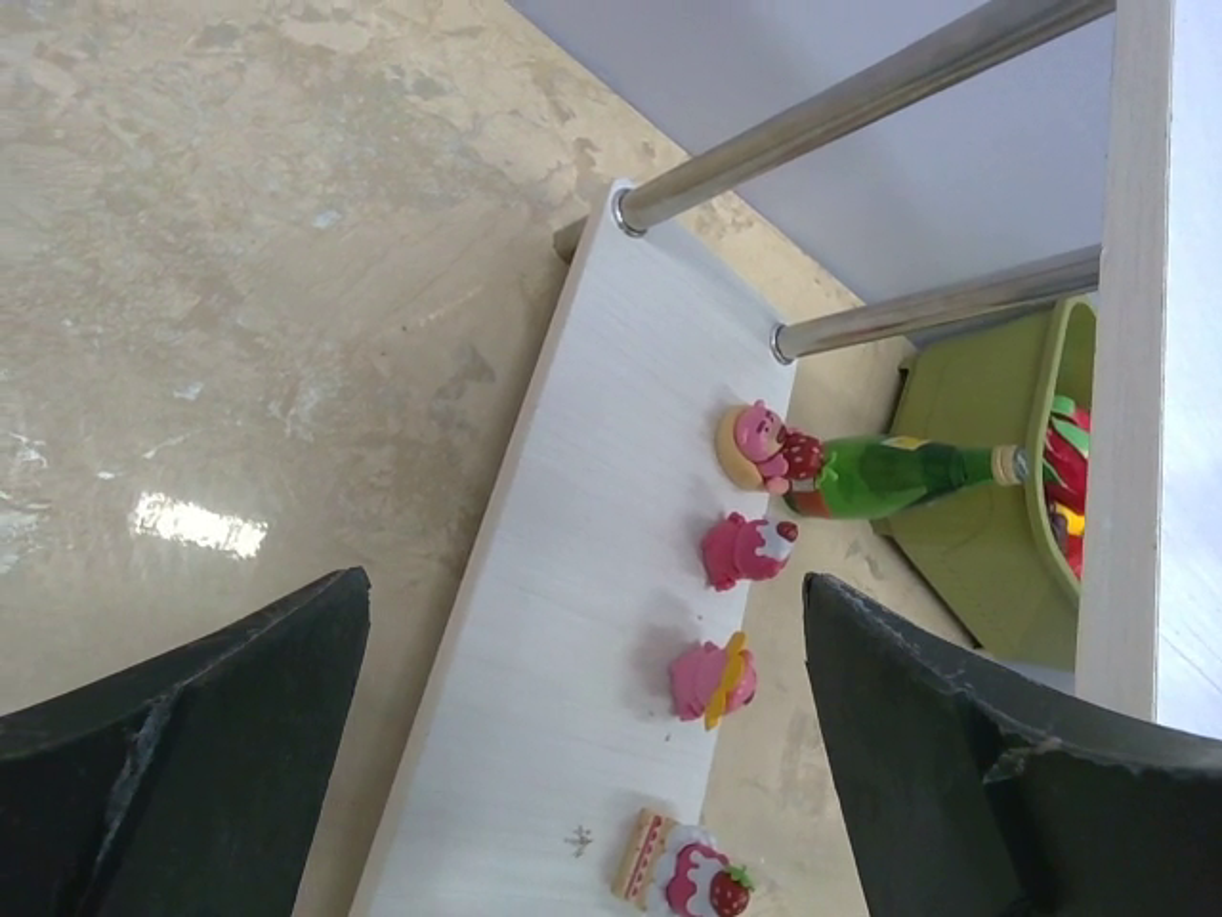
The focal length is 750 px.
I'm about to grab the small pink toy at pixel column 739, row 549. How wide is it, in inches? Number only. 1.5
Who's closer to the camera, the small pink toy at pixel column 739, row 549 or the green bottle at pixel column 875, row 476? small pink toy
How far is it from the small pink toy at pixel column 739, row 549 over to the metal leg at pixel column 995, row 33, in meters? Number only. 0.284
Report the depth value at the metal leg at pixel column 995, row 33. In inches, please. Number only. 11.5
